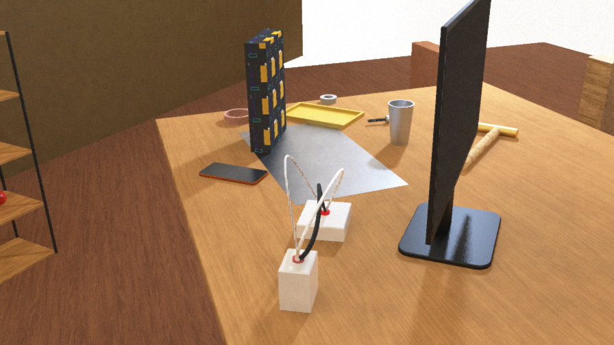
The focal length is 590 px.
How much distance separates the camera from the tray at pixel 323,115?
1.84 m

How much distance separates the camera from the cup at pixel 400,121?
1.56 m

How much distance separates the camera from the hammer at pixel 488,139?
1.56 m

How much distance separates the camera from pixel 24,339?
2.27 m

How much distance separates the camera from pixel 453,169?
1.01 m

